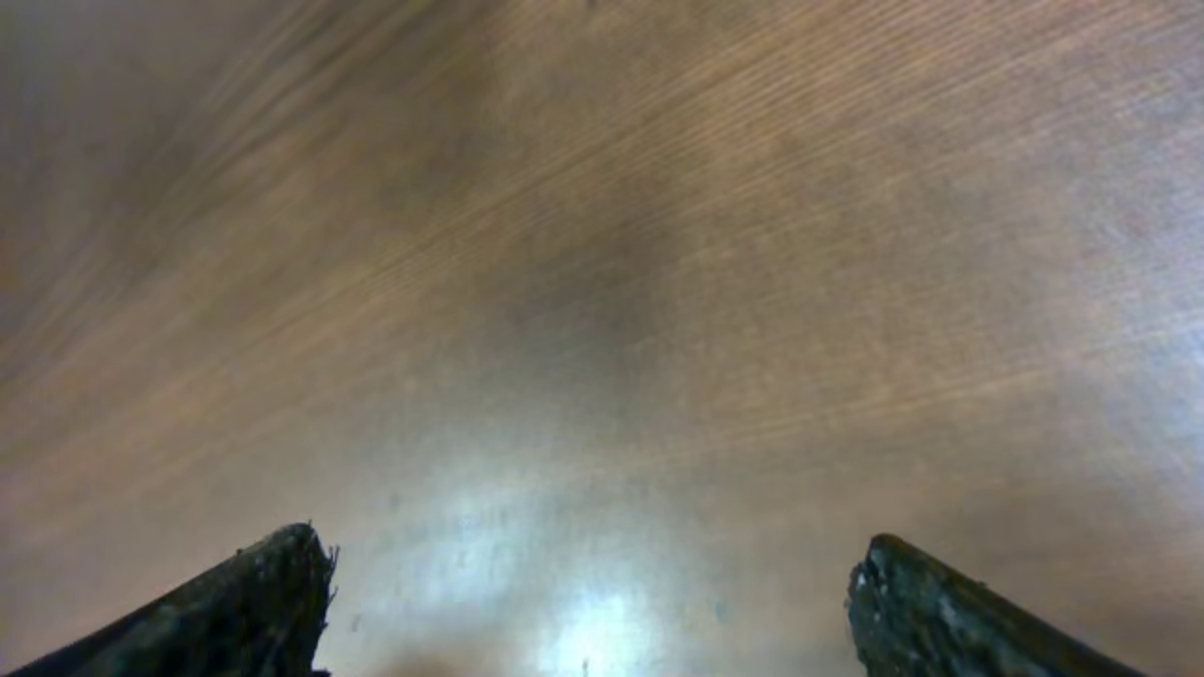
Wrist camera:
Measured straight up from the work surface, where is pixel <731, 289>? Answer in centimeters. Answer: 0.0
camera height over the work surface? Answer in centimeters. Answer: 18.1
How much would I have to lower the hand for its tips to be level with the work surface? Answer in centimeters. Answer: 10.7
